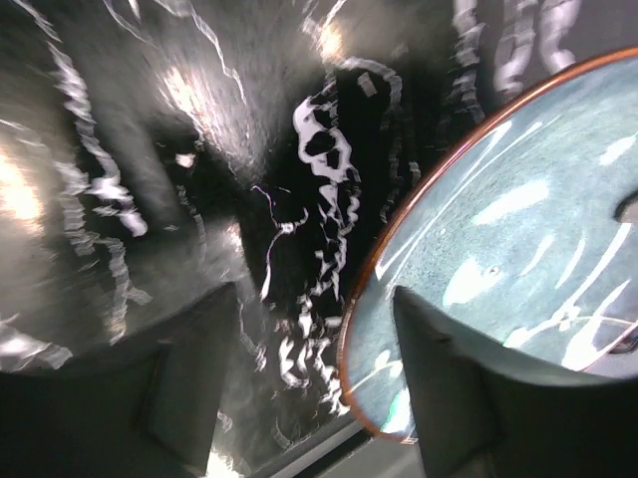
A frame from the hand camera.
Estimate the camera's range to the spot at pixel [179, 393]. About 8.5 centimeters.
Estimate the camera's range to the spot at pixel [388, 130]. About 20.0 centimeters.
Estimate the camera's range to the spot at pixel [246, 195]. About 17.7 centimeters.
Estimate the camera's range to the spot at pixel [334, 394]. About 25.5 centimeters.
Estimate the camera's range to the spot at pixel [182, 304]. About 18.1 centimeters.
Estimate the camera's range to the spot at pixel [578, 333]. About 20.9 centimeters.
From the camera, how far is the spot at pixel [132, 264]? About 16.4 centimeters.
